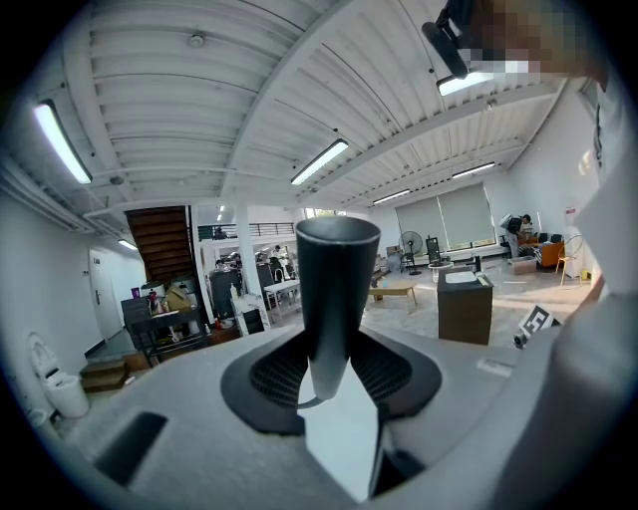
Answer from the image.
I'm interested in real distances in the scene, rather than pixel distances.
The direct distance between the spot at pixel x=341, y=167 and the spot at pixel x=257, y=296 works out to 279 centimeters.
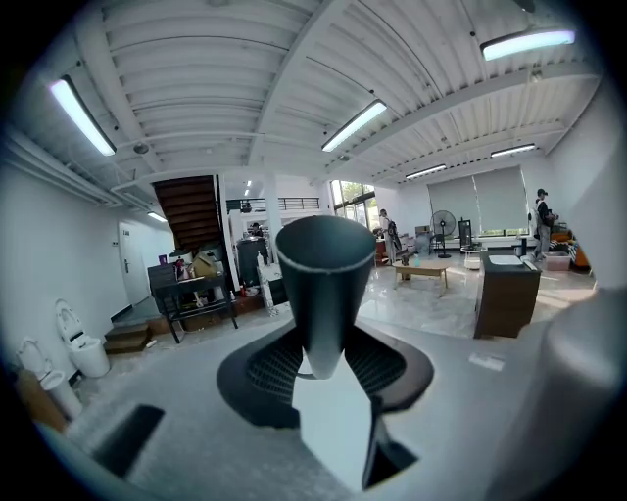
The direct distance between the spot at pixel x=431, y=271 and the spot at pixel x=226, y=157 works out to 398 centimeters.
